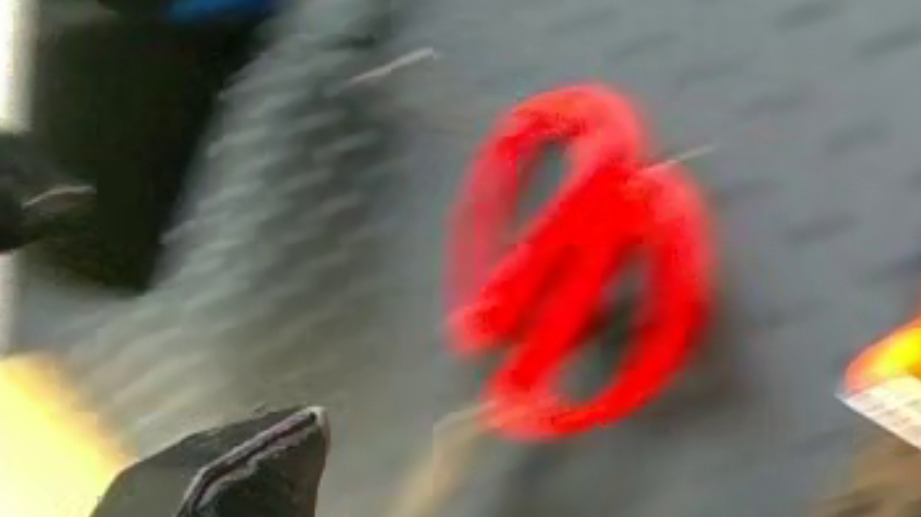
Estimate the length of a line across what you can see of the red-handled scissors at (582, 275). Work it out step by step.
True size ≈ 10.1 cm
Endpoints: (582, 85), (582, 431)
Size in pixels = 431 - 85 = 346 px
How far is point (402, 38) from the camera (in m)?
0.354
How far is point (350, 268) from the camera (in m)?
0.390
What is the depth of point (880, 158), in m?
0.248
